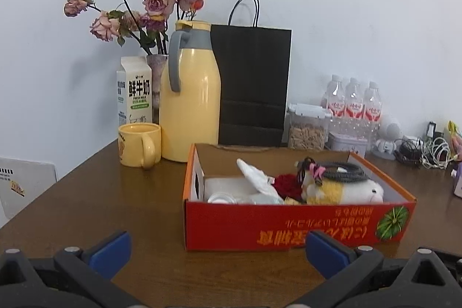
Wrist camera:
Teleop here, how wide is the yellow mug at (140,144) so I can set the jaws? Measure in inches.
Roughly 4 in.

